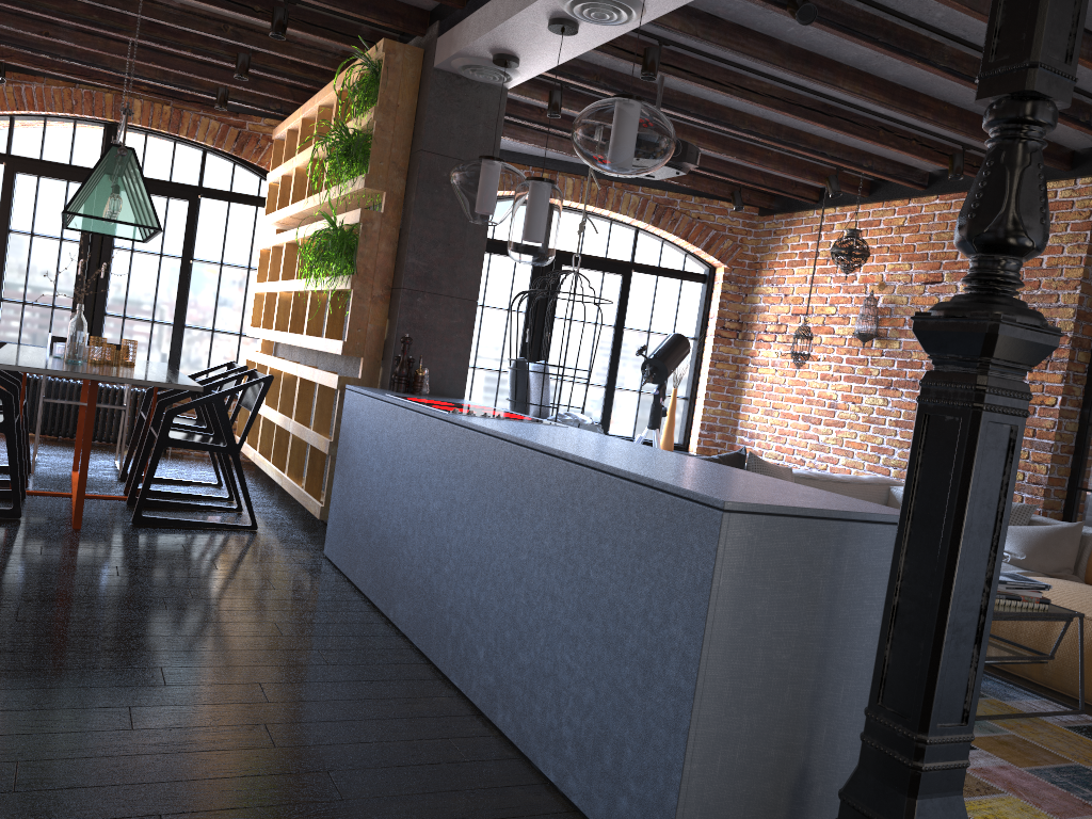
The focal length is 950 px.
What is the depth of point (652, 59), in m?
4.58
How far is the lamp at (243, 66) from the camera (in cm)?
573.8
